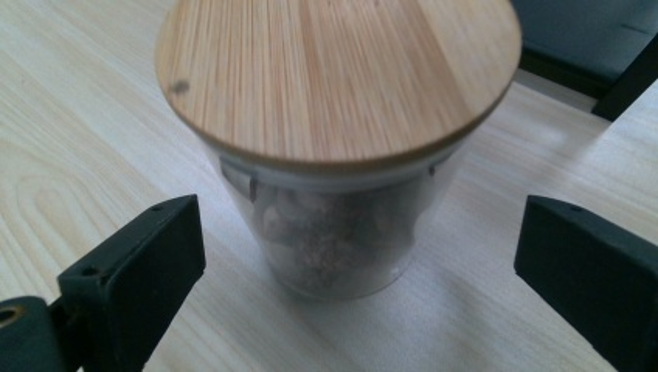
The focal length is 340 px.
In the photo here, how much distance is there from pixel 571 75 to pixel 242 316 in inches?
7.19

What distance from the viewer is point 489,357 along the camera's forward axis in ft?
0.362

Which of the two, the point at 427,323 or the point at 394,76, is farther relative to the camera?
the point at 427,323

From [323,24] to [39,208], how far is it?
0.514ft

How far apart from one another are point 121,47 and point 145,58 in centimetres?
2.2

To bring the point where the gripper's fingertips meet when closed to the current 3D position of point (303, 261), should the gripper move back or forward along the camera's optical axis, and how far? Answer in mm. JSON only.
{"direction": "back", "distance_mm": 19}

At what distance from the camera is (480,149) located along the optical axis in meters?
0.153

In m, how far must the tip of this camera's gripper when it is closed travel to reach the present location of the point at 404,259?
0.026

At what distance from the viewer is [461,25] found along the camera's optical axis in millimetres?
61

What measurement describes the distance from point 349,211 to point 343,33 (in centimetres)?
3.4

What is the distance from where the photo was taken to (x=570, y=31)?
0.175 m

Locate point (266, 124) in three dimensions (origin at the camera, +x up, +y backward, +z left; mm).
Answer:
(9, -51, 9)

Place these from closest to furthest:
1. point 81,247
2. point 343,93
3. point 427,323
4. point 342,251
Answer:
point 343,93, point 342,251, point 427,323, point 81,247

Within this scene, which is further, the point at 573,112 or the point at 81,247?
the point at 573,112

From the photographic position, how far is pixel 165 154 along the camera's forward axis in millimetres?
159

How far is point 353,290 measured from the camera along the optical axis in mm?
112

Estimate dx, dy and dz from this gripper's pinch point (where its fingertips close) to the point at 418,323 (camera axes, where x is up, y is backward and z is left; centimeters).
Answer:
(-4.1, -0.4, -2.2)

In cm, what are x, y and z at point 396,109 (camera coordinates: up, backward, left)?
(1.2, -5.1, -1.0)

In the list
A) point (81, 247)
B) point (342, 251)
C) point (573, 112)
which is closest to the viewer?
point (342, 251)

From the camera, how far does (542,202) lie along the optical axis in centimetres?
8.2

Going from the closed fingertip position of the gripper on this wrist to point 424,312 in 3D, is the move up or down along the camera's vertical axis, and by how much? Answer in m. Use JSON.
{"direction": "down", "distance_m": 0.038}

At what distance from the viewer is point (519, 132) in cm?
15.7

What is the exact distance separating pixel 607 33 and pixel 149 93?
243 mm

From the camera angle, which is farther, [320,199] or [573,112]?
[573,112]

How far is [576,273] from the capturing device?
0.072 metres

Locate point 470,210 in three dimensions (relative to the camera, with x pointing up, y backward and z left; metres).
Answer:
(-0.010, -0.138, -0.058)

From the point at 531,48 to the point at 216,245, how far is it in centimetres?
17.6
